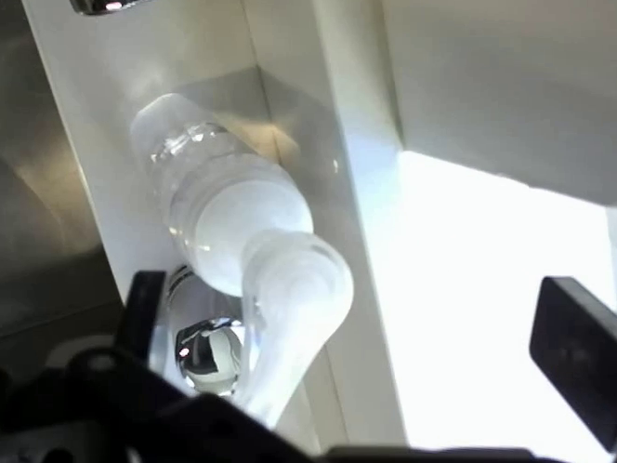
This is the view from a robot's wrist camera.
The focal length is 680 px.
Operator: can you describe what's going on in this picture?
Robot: a clear bottle with a white pump top stands on a pale ledge beside a metal basin, seen from above. there's a shiny chrome fixture next to it, and very bright light fills the right side. dark gripper parts show along the bottom and right edges.
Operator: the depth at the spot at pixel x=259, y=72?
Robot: 33.5 cm
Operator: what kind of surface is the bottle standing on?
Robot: a pale, off-white ledge or counter
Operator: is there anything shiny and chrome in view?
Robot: yes, there is
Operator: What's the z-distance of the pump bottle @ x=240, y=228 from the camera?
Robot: 21.0 cm
